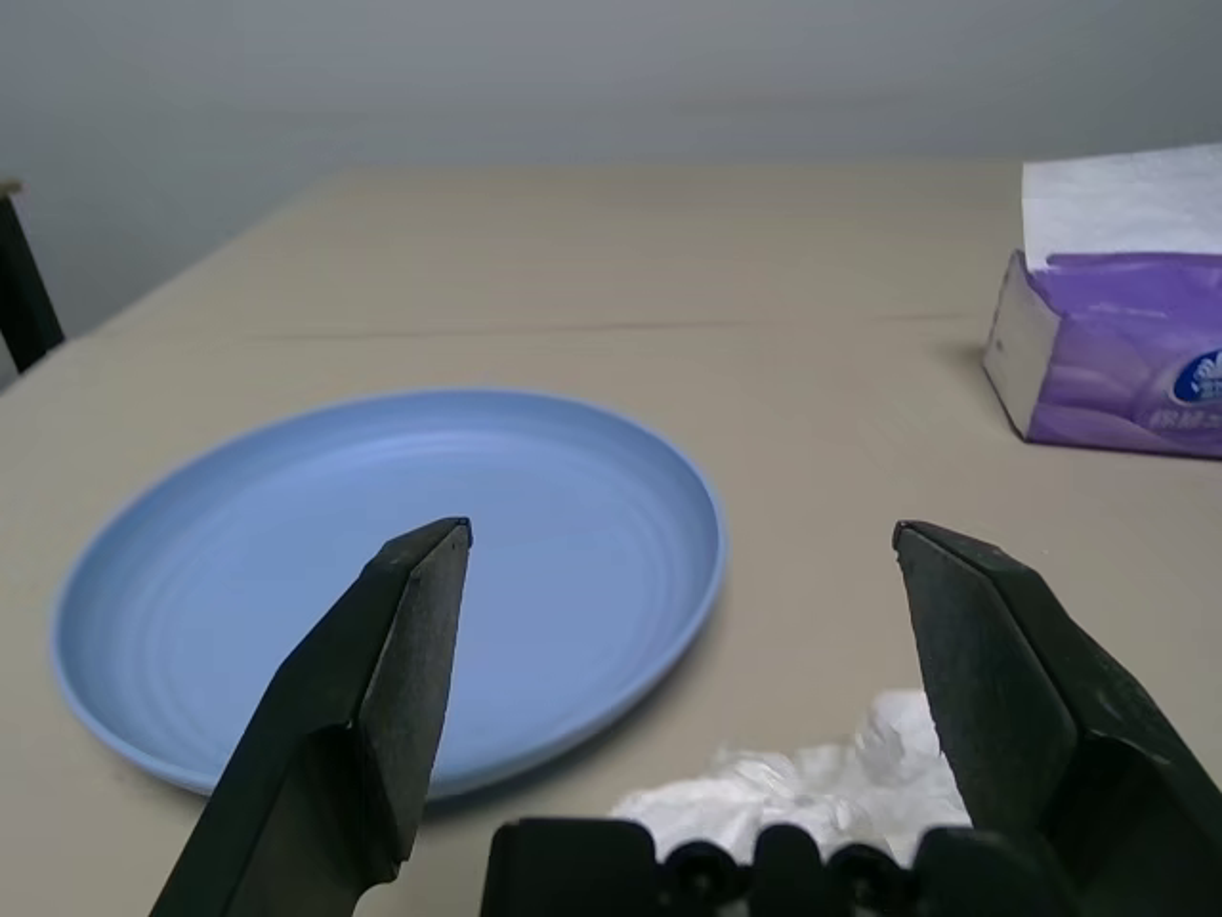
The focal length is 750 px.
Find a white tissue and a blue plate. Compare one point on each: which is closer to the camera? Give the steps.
White tissue: at (1138, 201), depth ≈ 30.9 cm
Blue plate: at (205, 581), depth ≈ 22.8 cm
Comparison: 22.8 < 30.9
Answer: blue plate
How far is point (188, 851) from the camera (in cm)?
6.3
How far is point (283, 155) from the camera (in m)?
1.12
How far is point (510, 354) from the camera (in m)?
0.41
